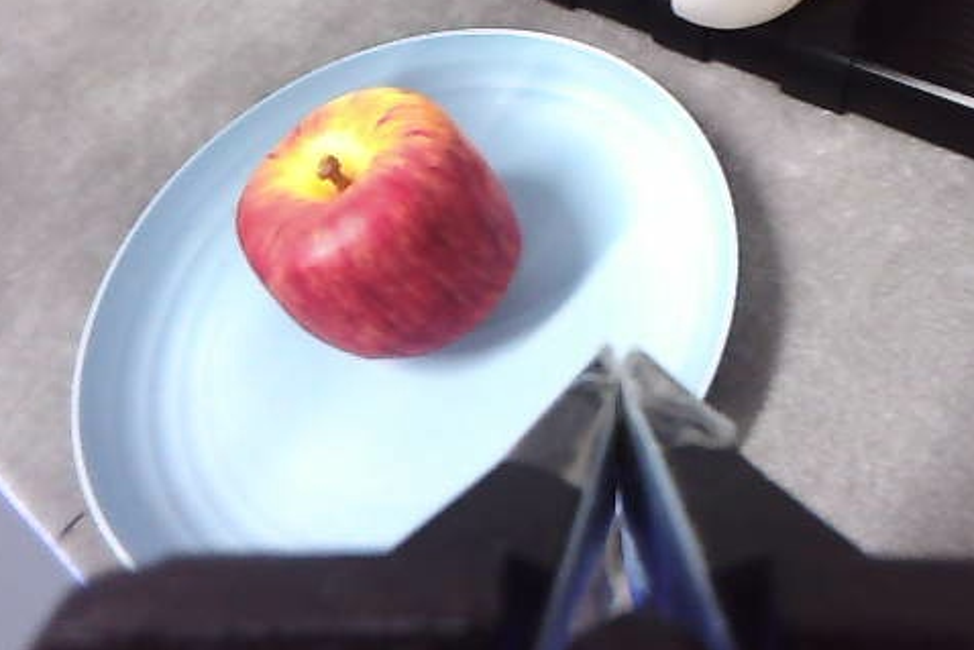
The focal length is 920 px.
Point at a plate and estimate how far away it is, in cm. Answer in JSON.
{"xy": [606, 221], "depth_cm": 29.5}
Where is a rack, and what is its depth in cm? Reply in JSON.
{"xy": [972, 17], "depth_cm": 31.3}
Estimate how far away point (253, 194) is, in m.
0.25
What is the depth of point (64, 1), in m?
0.43
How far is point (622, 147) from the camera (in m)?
0.30
